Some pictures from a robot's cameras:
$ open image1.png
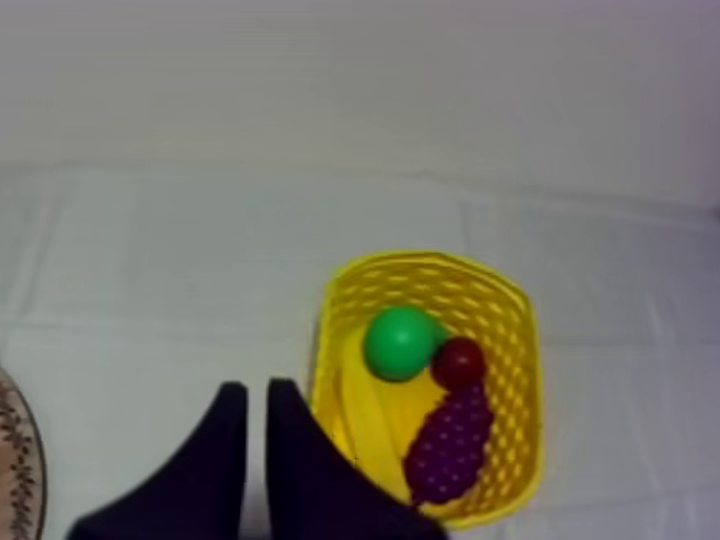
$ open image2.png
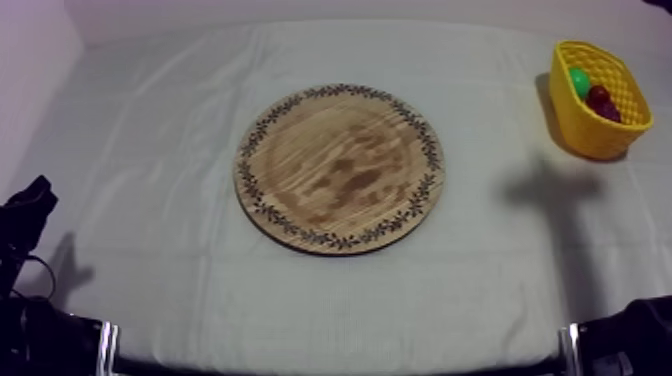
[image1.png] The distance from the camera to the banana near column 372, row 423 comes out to 45 centimetres.
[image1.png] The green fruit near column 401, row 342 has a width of 6 centimetres.
